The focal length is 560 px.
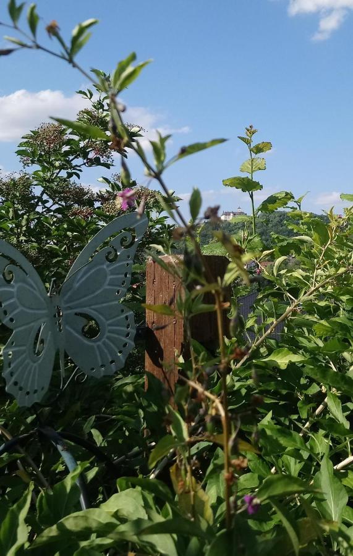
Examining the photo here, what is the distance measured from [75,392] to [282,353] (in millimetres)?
939

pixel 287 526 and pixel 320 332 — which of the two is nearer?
pixel 287 526

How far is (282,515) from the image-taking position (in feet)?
2.81

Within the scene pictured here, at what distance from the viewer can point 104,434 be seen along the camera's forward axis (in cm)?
225

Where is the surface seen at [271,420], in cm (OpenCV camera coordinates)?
(30, 45, 178)

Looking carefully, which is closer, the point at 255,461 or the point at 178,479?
the point at 178,479

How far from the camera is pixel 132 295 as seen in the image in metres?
3.52

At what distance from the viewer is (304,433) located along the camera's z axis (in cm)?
192

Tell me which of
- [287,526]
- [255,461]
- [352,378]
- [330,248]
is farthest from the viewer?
[330,248]

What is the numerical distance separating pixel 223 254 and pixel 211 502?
2.36 metres

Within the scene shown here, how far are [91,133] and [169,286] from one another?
1.41m

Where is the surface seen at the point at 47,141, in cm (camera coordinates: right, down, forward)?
(-97, -103, 424)

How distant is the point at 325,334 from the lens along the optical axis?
207 cm

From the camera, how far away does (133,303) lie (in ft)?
10.2

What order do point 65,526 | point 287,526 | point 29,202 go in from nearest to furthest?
point 287,526, point 65,526, point 29,202

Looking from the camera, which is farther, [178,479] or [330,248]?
[330,248]

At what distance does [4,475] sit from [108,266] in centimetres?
84

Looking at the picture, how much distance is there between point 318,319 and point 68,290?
39.2 inches

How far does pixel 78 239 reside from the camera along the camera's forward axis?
139 inches

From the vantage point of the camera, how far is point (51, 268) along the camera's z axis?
11.3ft

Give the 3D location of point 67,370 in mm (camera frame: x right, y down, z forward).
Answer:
(-509, 432, 2631)

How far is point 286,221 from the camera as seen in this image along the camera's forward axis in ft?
13.6

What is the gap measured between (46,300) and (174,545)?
1315mm
